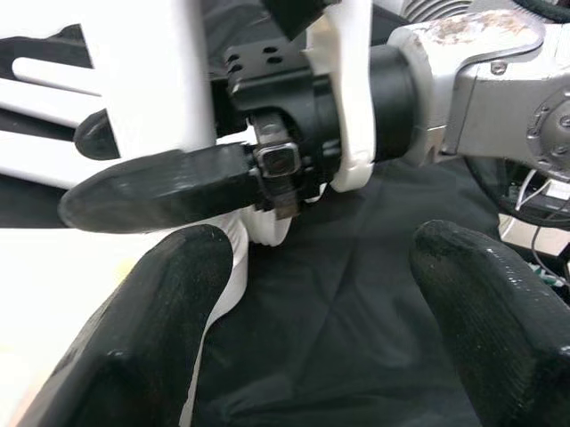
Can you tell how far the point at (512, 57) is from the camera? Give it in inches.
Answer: 5.0 inches
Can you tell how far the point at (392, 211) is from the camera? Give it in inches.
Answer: 10.8 inches
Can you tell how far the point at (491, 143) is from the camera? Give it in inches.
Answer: 5.5 inches
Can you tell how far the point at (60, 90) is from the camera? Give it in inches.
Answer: 12.2 inches
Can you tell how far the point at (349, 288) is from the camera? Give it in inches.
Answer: 8.6 inches
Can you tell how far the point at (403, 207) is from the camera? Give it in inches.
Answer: 10.9 inches
